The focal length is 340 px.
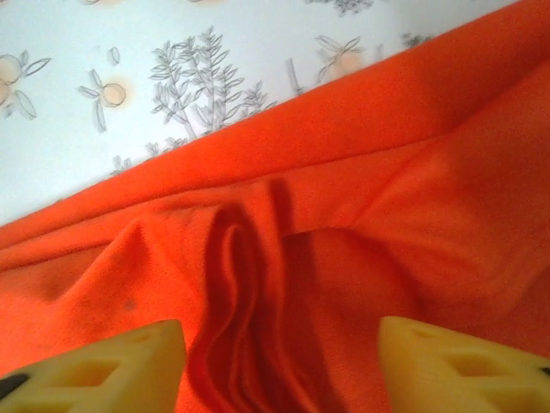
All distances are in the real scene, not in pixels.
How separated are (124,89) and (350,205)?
94 millimetres

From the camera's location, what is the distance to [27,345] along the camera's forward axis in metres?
0.10

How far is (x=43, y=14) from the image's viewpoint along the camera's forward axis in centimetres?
12.1

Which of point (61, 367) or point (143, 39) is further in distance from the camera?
point (143, 39)

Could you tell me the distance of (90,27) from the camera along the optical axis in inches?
4.85

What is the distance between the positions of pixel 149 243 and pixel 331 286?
0.07 m

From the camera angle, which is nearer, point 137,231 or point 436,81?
point 137,231

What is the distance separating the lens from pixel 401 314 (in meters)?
0.12

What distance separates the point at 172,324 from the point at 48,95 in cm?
9.8

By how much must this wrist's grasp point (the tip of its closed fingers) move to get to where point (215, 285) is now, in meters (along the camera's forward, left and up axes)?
(0.005, 0.019, 0.012)

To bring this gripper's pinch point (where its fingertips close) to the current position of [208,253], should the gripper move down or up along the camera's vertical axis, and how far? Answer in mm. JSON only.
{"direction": "up", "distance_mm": 22}

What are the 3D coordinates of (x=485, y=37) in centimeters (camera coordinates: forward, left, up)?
(13.3, -8.3, 6.8)

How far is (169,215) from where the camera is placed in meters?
0.10

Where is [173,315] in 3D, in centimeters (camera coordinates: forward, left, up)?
(10.4, 3.3, -3.4)

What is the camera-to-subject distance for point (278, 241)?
0.11 m

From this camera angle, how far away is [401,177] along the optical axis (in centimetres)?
11.5

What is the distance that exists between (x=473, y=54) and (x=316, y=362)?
133 millimetres

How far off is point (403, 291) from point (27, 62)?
16.0 centimetres

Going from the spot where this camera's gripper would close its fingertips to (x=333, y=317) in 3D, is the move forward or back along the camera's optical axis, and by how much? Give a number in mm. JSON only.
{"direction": "forward", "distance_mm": 30}

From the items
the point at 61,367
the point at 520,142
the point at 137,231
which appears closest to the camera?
the point at 61,367

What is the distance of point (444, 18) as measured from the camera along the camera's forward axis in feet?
0.47

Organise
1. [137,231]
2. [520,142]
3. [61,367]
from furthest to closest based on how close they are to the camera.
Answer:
[520,142] > [137,231] > [61,367]

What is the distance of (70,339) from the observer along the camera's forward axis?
0.317 feet

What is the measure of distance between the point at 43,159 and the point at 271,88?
0.09 meters

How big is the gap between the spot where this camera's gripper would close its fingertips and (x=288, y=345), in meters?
0.03

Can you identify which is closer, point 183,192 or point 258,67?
point 183,192

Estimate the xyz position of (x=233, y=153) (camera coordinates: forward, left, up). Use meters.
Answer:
(0.123, 0.016, 0.019)
